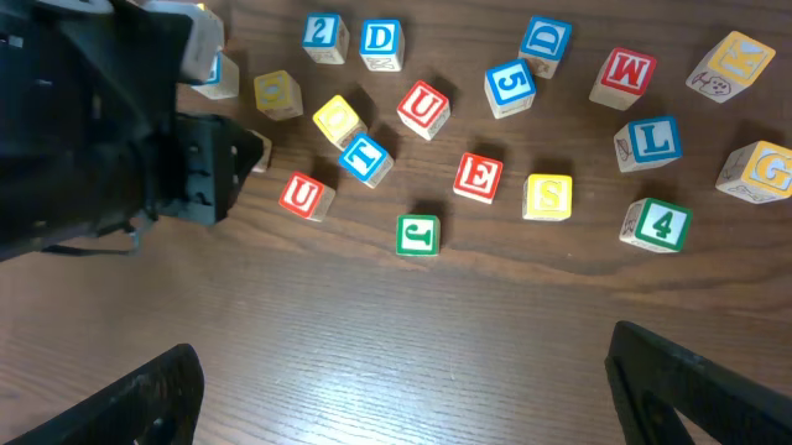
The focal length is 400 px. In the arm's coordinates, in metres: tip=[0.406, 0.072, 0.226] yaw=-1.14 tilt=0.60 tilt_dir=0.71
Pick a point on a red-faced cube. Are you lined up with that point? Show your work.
Red-faced cube: at (479, 171)
Where the gripper would land if lowered straight down: (447, 306)
Error right in the picture ≈ 0.027 m
Error up in the picture ≈ 0.101 m
Picture right, in the arm's axes = (cos(yaw), sin(yaw)) = (cos(-1.14), sin(-1.14)) = (0.418, -0.909)
Picture up, in the arm's axes = (-sin(yaw), cos(yaw)) = (0.909, 0.418)
Move = error right · picture right + error up · picture up = 0.027 · (0.418, -0.909) + 0.101 · (0.909, 0.418) = (0.103, 0.018) m
New position = tip + move = (0.406, 0.072) + (0.103, 0.018) = (0.509, 0.090) m
Distance to move = √(0.103² + 0.018²) = 0.105 m
Lined up (within 0.02 m)? 0.105 ≥ 0.02, so no
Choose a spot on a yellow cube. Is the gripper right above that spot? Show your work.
Yellow cube: at (548, 187)
Where the gripper would land if lowered straight down: (447, 306)
Error right in the picture ≈ 0.075 m
Error up in the picture ≈ 0.087 m
Picture right, in the arm's axes = (cos(yaw), sin(yaw)) = (cos(-1.14), sin(-1.14)) = (0.418, -0.909)
Picture up, in the arm's axes = (-sin(yaw), cos(yaw)) = (0.909, 0.418)
Move = error right · picture right + error up · picture up = 0.075 · (0.418, -0.909) + 0.087 · (0.909, 0.418) = (0.110, -0.032) m
New position = tip + move = (0.406, 0.072) + (0.110, -0.032) = (0.516, 0.040) m
Distance to move = √(0.110² + (-0.032)²) = 0.115 m
Lined up (within 0.02 m)? 0.115 ≥ 0.02, so no
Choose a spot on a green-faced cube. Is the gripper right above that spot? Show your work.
Green-faced cube: at (656, 224)
Where the gripper would land if lowered straight down: (447, 306)
Error right in the picture ≈ 0.144 m
Error up in the picture ≈ 0.059 m
Picture right, in the arm's axes = (cos(yaw), sin(yaw)) = (cos(-1.14), sin(-1.14)) = (0.418, -0.909)
Picture up, in the arm's axes = (-sin(yaw), cos(yaw)) = (0.909, 0.418)
Move = error right · picture right + error up · picture up = 0.144 · (0.418, -0.909) + 0.059 · (0.909, 0.418) = (0.114, -0.106) m
New position = tip + move = (0.406, 0.072) + (0.114, -0.106) = (0.520, -0.034) m
Distance to move = √(0.114² + (-0.106)²) = 0.156 m
Lined up (within 0.02 m)? 0.156 ≥ 0.02, so no
